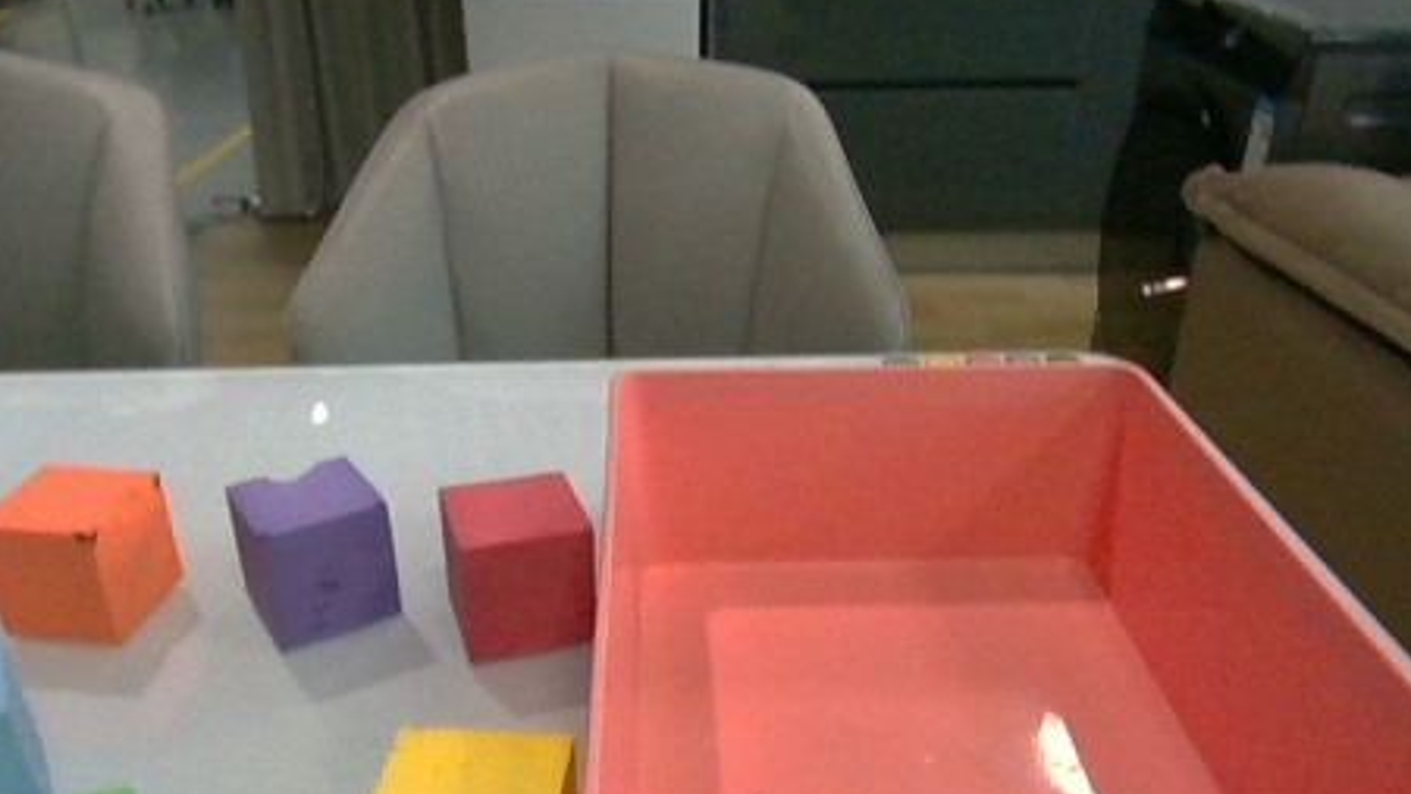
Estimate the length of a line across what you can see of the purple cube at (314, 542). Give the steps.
Actual size ≈ 7.5 cm
Edge pixels: (299, 477), (337, 632)
Size in the image = √((337 − 299)² + (632 − 477)²) = 160 px
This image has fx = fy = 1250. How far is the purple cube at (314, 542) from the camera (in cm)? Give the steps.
Distance from the camera = focal length × actual size / size in the image = 1250 × 7.5 / 160 = 58.6 cm
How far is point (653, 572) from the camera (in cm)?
63.3
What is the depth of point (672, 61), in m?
1.070
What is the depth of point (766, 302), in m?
1.036
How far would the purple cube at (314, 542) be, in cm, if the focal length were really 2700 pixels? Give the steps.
Distance from the camera = focal length × actual size / size in the image = 2700 × 7.5 / 160 = 126.6 cm
